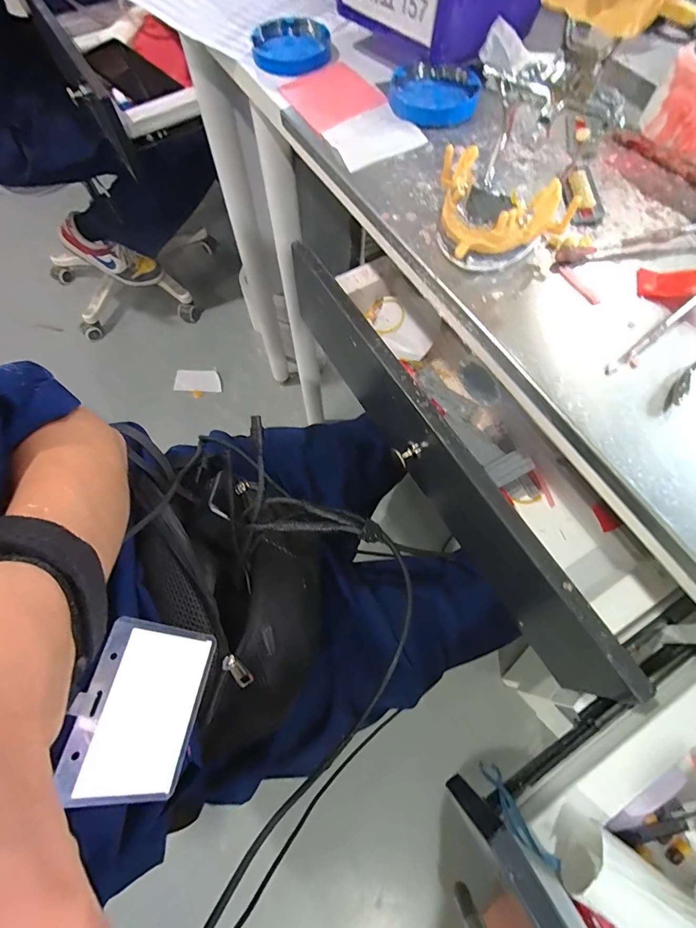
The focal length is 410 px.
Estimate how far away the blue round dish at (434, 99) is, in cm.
36.7
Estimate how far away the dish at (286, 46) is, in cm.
41.4
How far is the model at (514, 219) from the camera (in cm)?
28.8
